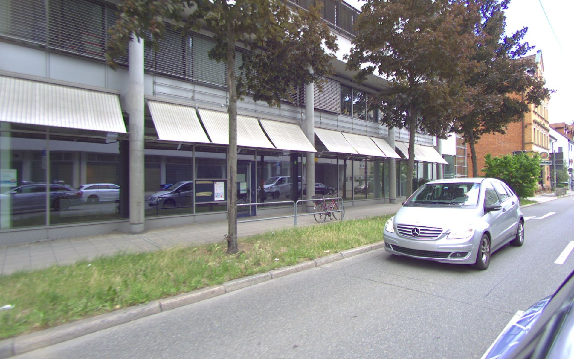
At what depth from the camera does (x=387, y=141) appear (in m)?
18.4

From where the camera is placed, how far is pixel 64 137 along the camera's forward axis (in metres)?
9.23

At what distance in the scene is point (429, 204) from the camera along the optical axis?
5984mm

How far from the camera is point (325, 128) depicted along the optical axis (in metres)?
14.9

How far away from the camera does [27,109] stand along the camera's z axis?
6.84 m

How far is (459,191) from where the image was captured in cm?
775

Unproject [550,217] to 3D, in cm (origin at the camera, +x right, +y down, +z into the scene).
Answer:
(1050, 159, 1167)

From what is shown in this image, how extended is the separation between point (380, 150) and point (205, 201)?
34.2 feet

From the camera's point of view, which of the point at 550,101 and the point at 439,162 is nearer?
the point at 439,162

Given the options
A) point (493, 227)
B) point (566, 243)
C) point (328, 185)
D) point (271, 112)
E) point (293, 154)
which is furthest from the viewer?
point (328, 185)

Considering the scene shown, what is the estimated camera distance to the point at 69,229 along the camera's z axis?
26.9 ft

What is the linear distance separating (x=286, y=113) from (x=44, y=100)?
28.6 feet

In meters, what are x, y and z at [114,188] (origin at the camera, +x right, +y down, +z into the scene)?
(-7.51, 0.55, 13.24)

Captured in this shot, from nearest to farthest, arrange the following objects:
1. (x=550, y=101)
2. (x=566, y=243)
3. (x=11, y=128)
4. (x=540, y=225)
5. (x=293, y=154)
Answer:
(x=566, y=243)
(x=11, y=128)
(x=540, y=225)
(x=293, y=154)
(x=550, y=101)

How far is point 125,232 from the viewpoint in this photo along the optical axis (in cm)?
879

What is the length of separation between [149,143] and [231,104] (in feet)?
20.0

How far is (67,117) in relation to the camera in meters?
7.28

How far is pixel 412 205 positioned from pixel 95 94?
8.77m

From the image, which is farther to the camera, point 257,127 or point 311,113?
point 311,113

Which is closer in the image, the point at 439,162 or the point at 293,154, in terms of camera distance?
the point at 293,154

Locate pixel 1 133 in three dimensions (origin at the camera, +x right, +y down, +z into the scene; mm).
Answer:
(-7362, -1075, 7753)

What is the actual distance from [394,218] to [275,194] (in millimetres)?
9335

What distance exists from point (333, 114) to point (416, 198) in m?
9.74
